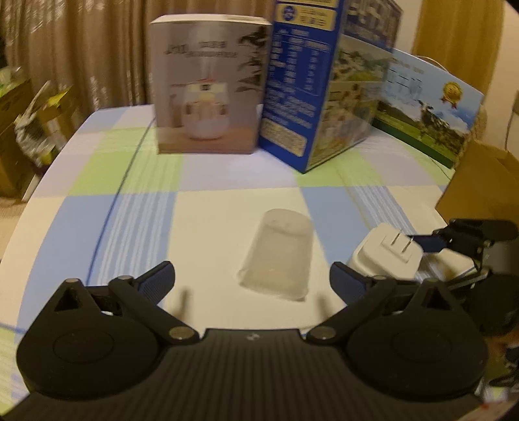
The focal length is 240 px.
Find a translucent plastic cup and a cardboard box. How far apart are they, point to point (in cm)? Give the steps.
Translucent plastic cup: pixel (276, 268), depth: about 20.7 cm
Cardboard box: pixel (208, 60), depth: about 23.6 cm
Offset in the image plane: about 23.1 cm
Depth offset = 23.6 - 20.7 = 2.9 cm
Distance = sqrt(offset in the image plane^2 + depth offset^2) = sqrt(23.1^2 + 2.9^2) = 23.3 cm
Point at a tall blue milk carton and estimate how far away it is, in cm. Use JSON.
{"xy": [332, 49], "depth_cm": 20.5}
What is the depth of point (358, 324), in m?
0.063
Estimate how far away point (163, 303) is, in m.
0.169
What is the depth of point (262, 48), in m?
0.235
